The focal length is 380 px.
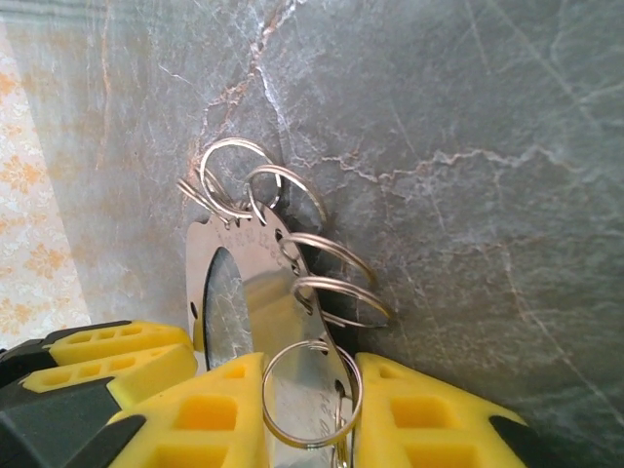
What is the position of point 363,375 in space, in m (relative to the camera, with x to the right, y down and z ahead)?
(0.010, 0.031, 0.081)

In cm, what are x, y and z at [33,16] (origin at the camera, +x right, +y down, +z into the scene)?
(-25.4, -19.3, 34.0)

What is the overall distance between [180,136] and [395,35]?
107mm

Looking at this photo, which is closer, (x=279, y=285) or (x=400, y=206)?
(x=400, y=206)

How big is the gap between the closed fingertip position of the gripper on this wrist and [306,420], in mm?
24

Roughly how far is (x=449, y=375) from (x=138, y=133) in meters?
0.179

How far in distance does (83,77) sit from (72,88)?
0.044m

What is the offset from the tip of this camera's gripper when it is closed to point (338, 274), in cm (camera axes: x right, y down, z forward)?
(0.5, -2.4, 0.0)

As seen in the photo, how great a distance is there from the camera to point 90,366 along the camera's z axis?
0.514ft

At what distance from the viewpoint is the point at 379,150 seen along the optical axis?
0.246 feet

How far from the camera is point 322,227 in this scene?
95mm

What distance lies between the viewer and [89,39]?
0.220 metres

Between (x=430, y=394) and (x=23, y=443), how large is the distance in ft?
0.479

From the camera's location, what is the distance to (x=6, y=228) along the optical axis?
0.589m

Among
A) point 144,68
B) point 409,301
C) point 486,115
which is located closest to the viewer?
point 486,115

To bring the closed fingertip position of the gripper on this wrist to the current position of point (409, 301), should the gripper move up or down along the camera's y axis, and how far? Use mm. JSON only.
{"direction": "up", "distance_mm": 21}

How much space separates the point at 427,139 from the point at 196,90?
93mm

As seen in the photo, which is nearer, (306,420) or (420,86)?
(420,86)

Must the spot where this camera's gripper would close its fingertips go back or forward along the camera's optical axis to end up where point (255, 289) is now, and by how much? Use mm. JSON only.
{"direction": "forward", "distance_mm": 27}

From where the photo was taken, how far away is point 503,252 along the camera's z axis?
61 mm

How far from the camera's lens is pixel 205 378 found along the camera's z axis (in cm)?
7.8

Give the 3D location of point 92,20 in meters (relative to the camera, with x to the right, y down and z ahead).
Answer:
(-0.122, -0.114, 0.205)

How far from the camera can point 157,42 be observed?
0.145 meters

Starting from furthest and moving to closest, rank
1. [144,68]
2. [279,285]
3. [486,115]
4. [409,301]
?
[144,68]
[279,285]
[409,301]
[486,115]

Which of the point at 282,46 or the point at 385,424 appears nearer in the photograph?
the point at 385,424

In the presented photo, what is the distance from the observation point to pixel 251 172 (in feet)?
0.371
